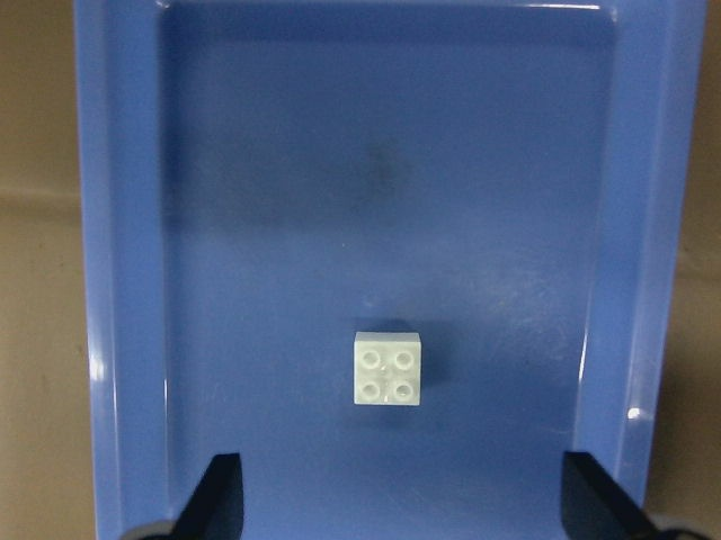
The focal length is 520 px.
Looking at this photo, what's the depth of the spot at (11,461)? 29.6 cm
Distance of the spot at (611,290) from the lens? 25.1 cm
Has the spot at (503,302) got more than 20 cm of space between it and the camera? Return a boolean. true
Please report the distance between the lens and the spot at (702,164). 25.0 cm
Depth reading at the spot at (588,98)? 24.7 cm
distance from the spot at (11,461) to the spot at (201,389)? 12.3 cm
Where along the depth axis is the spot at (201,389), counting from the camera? 28.0 cm
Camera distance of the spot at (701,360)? 26.4 cm
